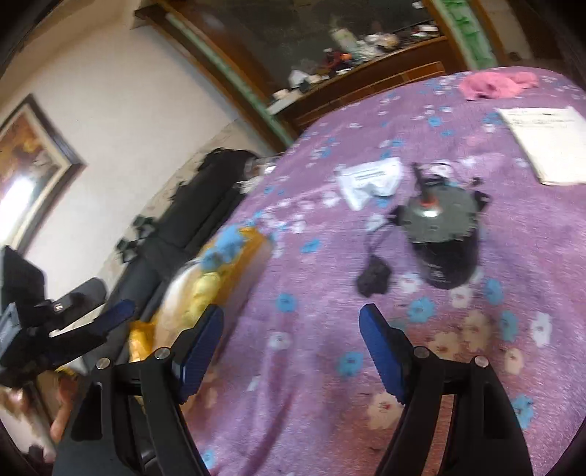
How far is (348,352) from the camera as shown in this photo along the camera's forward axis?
0.160m

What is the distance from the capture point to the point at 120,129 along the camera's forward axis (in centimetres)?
106.4

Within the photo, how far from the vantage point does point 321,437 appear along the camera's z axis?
118mm

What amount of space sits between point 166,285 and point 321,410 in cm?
120.4

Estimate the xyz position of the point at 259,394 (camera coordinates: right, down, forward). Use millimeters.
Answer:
(-30, 137, 176)

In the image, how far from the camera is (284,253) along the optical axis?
1.017 ft

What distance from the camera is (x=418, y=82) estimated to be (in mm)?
414

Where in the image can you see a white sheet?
[546, 139]

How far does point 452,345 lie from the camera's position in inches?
4.36

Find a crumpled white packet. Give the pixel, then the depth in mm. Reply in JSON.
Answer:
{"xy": [370, 179], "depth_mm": 256}

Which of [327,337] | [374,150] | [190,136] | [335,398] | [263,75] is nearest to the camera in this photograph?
[335,398]

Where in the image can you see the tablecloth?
(494, 238)

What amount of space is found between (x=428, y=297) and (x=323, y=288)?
10.6cm

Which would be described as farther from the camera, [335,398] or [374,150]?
[374,150]

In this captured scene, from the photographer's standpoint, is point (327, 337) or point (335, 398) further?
point (327, 337)

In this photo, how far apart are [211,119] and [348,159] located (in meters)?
1.643

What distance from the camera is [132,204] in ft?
3.906

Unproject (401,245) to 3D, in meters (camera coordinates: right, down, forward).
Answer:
(0.102, -0.001, 0.193)

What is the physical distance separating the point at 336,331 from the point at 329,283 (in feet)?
0.183

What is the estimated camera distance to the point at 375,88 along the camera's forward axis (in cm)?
88.3
